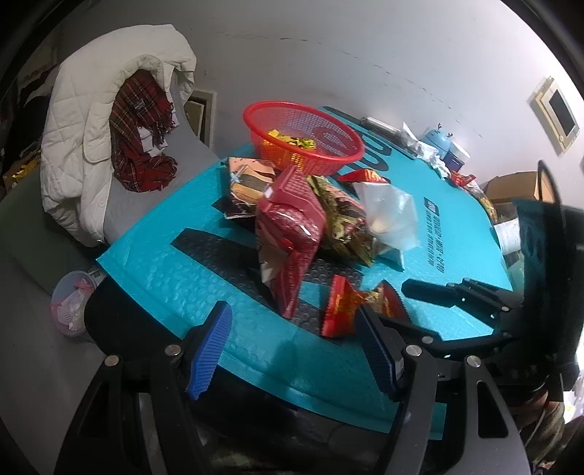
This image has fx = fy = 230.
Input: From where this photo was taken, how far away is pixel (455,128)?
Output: roughly 18.7 in
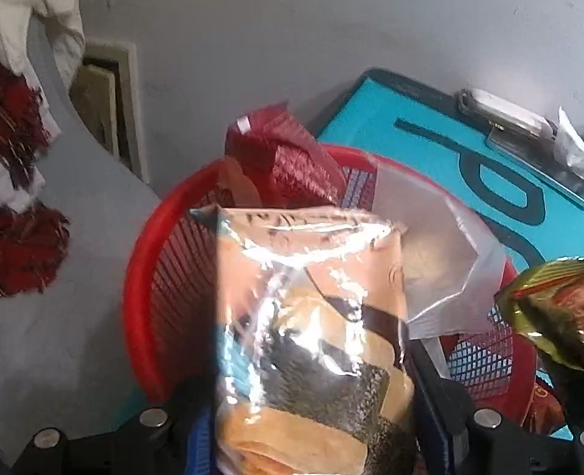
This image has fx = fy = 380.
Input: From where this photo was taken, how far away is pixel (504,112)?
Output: roughly 15.2 in
